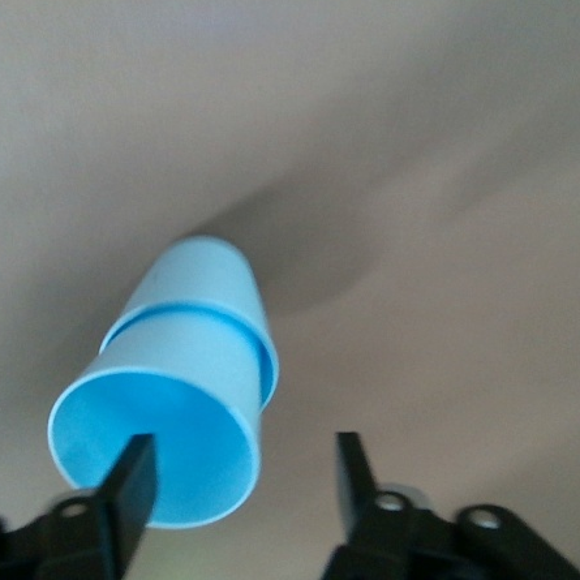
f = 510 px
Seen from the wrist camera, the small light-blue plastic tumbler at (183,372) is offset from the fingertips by 2.0cm left.
